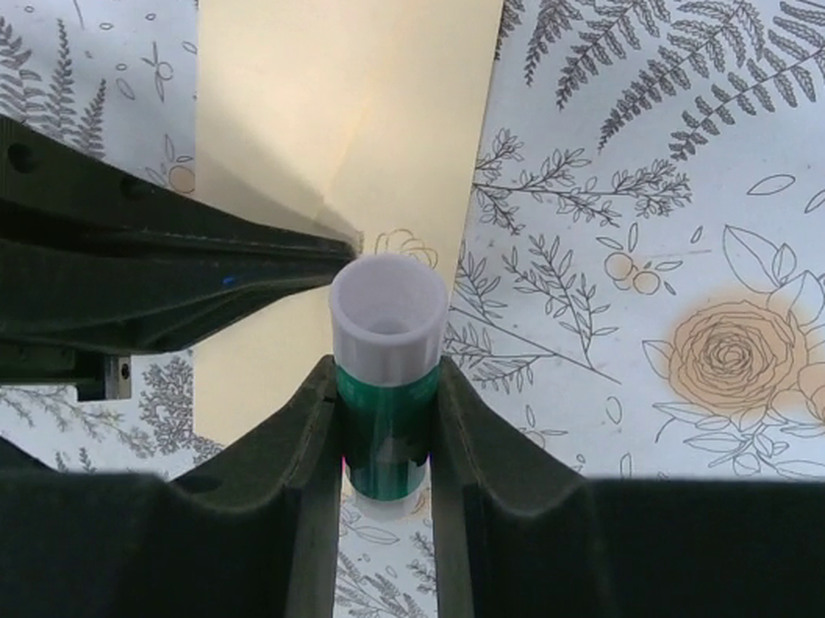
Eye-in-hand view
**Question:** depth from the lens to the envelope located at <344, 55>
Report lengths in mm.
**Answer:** 210

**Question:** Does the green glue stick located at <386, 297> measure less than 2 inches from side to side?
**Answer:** Yes.

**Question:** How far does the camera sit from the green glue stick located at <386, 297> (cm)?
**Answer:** 10.3

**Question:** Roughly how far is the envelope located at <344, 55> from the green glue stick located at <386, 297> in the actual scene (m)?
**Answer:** 0.135

